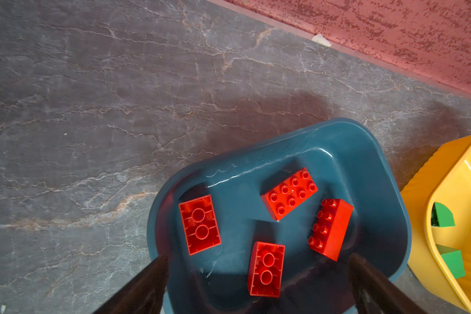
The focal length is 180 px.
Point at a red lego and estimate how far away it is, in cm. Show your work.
Location: (325, 241)
Endpoints: (321, 253), (339, 199)
Span in the image = √((339 - 321)² + (253 - 199)²) = 57 px
Actual span ≈ 6.2 cm
Distance = focal length × actual span / span in the image = 180 × 6.2 / 57 = 19.6 cm
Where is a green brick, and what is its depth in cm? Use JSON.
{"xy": [451, 255], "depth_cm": 24.5}
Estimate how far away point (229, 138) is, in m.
0.234
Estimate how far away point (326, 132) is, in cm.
21.5
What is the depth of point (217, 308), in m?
0.193
